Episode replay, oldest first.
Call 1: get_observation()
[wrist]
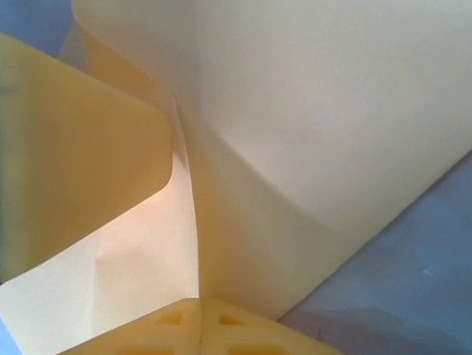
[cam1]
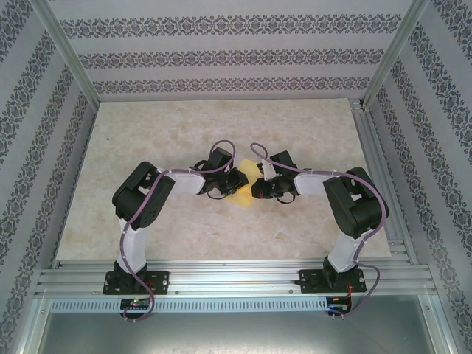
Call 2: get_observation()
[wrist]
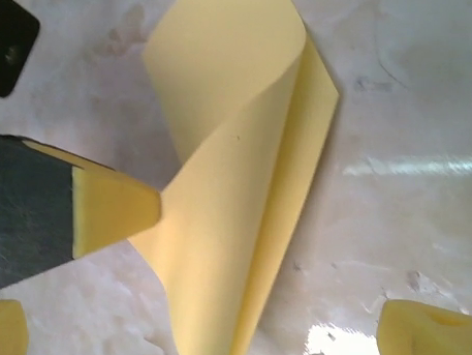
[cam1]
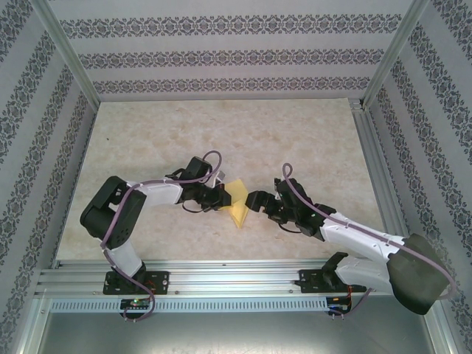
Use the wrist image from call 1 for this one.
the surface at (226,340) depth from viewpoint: 71 millimeters
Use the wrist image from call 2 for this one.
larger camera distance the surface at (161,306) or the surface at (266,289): the surface at (161,306)
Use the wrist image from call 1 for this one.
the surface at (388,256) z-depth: 76 millimeters
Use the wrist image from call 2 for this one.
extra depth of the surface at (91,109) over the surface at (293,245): 101 millimeters
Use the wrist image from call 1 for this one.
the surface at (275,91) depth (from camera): 84 millimeters
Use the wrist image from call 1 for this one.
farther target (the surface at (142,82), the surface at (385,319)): the surface at (142,82)
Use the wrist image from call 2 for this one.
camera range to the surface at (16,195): 143 millimeters
